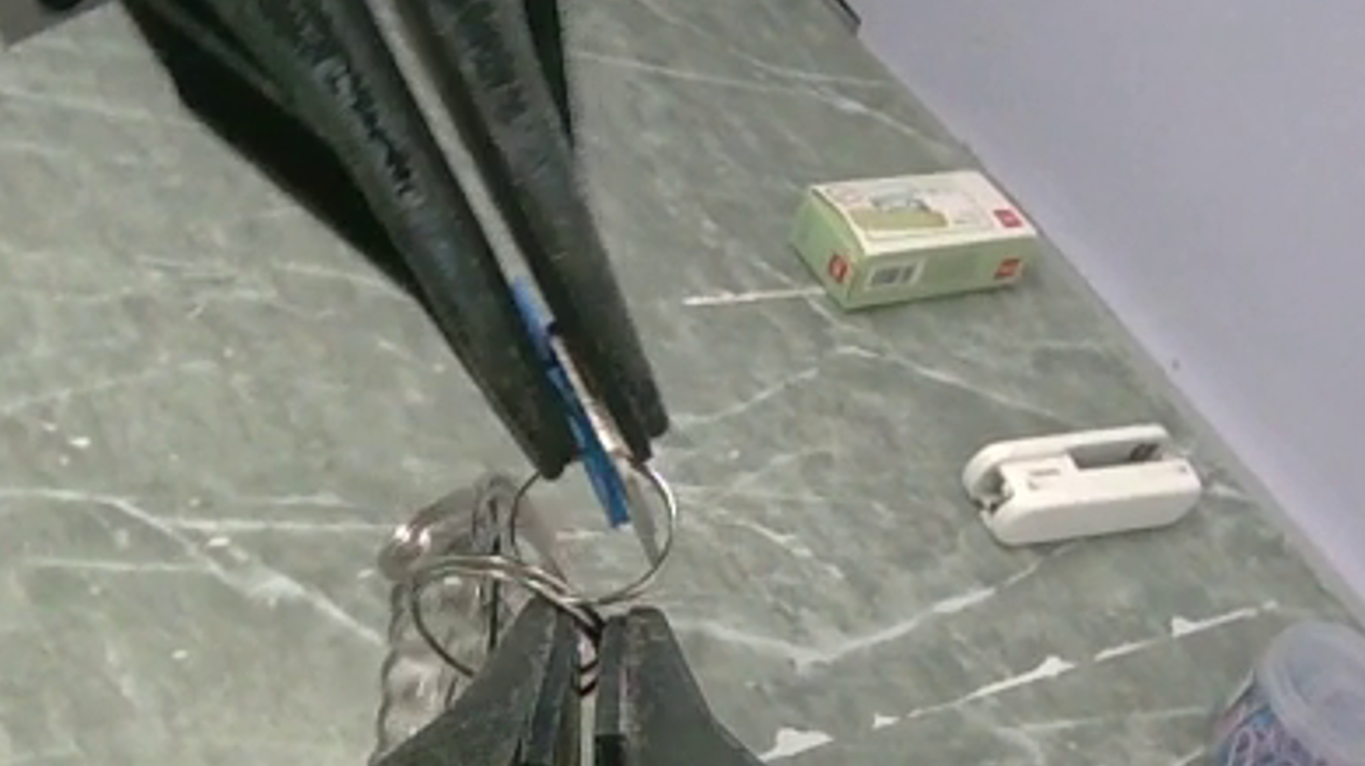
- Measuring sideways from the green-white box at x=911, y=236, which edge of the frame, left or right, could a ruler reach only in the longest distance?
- Left.
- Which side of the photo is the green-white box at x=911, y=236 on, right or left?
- Right.
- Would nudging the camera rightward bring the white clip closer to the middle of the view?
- Yes.
